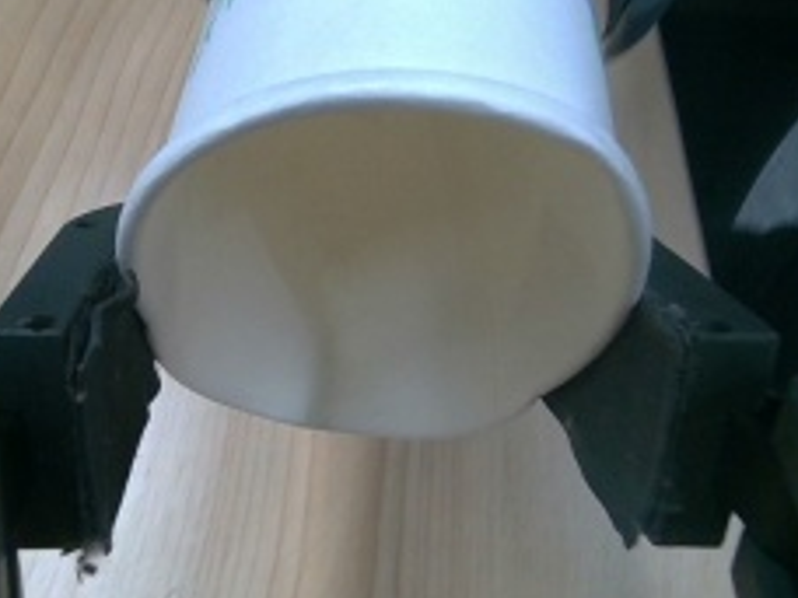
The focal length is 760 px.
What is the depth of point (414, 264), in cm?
8.0
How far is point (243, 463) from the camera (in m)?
0.188
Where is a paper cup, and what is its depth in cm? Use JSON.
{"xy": [383, 239], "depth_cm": 7.8}
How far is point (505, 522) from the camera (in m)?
0.180
